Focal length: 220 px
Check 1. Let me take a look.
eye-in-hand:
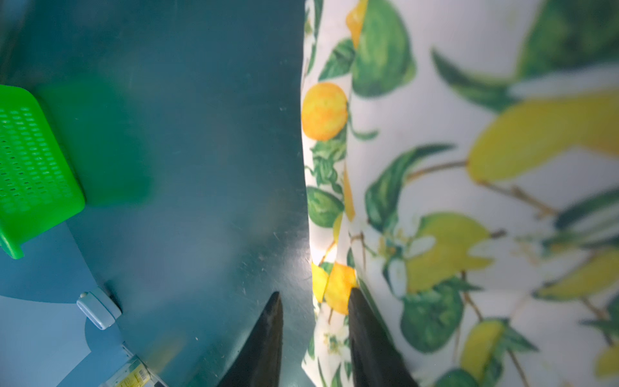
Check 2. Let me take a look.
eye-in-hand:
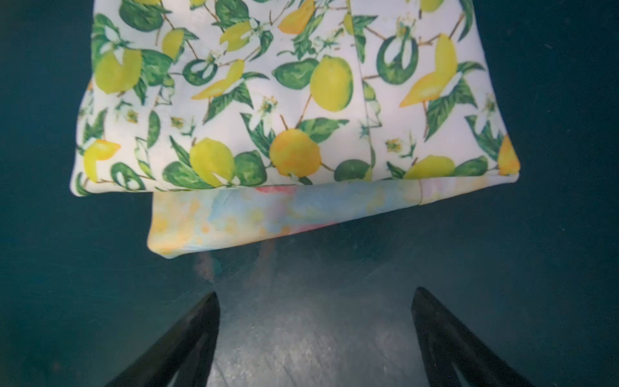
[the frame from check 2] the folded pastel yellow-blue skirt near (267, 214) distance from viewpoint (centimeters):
13
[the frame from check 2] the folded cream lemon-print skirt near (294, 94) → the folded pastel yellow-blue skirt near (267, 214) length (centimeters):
6
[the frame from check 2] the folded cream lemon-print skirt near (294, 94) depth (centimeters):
11
